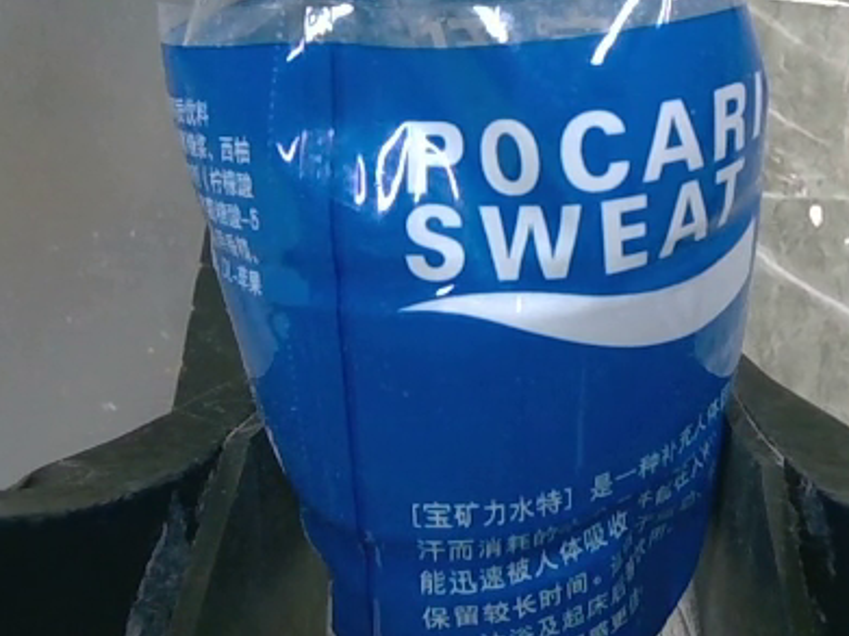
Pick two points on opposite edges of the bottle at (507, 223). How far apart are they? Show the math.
True size: about 4.9 cm
Edges: (209, 223), (754, 223)
Size in the image = 754 - 209 = 545 px
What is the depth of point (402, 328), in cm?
6.5
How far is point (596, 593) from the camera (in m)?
0.08
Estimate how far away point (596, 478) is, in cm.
7.4
